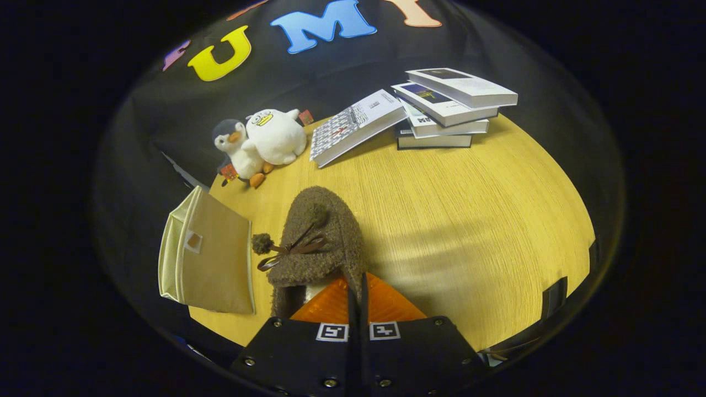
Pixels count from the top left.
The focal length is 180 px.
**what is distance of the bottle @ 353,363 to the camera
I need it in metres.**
This image doesn't seem to have a bottle in it.

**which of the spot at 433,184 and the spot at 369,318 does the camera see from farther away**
The spot at 433,184

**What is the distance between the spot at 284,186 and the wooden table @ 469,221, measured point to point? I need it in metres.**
0.409 m

